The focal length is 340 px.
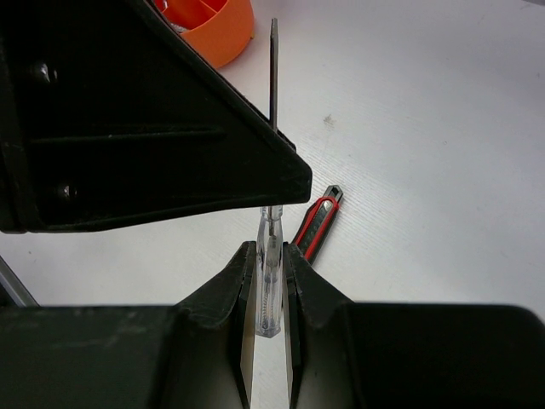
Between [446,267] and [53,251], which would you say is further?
[53,251]

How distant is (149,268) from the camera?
43.9cm

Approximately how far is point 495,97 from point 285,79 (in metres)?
0.260

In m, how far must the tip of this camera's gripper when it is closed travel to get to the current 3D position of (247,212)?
0.278

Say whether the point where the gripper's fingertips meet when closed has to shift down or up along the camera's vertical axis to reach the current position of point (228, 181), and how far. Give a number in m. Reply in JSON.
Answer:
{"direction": "up", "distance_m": 0.027}

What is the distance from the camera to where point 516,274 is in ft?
1.078

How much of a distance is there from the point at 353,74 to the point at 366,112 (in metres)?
0.061

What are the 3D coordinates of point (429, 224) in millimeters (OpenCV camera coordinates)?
(175, 23, 364)

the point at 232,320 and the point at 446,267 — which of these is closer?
the point at 232,320

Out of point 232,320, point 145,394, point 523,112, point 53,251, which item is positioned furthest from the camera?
point 53,251

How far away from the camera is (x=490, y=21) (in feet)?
1.367

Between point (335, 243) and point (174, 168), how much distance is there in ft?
1.022

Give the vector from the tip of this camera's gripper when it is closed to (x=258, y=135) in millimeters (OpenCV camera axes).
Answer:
(-3, -41, -49)

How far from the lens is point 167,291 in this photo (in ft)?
1.386

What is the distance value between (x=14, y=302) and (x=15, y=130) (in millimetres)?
531

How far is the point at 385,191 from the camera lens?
38.8 cm

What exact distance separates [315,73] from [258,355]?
1.205 ft

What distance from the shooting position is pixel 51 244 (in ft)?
1.626

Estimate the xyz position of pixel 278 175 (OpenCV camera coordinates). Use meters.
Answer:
(0.003, -0.009, 0.107)

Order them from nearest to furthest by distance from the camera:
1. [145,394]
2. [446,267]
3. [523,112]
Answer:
[145,394]
[446,267]
[523,112]

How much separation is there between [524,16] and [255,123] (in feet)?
1.598

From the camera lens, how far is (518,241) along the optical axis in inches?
13.26

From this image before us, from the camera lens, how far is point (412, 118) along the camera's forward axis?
0.405 metres

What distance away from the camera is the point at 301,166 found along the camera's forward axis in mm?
108

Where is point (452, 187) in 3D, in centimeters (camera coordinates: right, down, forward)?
(20.3, -1.8, 36.9)

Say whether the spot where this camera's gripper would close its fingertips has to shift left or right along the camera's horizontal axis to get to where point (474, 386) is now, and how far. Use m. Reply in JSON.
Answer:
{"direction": "right", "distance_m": 0.018}
